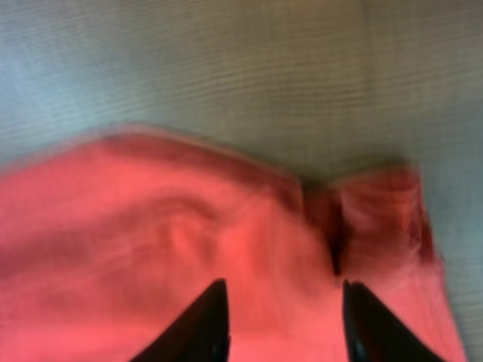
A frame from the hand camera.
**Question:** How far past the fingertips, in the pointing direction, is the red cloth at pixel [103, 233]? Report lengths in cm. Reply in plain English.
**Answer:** Counting only the direction the gripper points, the red cloth is ahead of the jaw tips by 9.1cm.

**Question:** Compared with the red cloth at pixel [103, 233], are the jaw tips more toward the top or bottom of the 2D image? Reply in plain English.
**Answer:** The jaw tips are closer to the bottom edge than the red cloth at pixel [103, 233].

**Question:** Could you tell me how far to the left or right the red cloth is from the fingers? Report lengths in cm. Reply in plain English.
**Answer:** Relative to the jaws, the side-to-side position of the red cloth is 11.0cm to the left.

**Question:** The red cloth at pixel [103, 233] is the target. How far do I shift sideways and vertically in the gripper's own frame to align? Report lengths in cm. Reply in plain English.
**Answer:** The in-plane displacement from the gripper axis to the red cloth at pixel [103, 233] amounts to 11.0cm to the left and 4.3cm down.

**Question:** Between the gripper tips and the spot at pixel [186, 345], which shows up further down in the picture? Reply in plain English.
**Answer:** In the picture, the spot at pixel [186, 345] appears further down.

